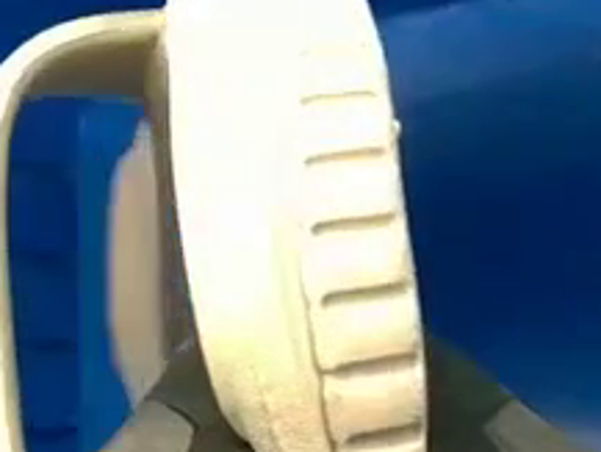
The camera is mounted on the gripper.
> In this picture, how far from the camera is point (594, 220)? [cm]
Maybe 24.1 cm.
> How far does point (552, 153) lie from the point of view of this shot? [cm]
The camera is 24.7 cm from point (552, 153).
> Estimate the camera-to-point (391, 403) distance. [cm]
Point (391, 403) sits about 7.3 cm away.
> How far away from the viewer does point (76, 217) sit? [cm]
Somewhere near 34.4 cm.
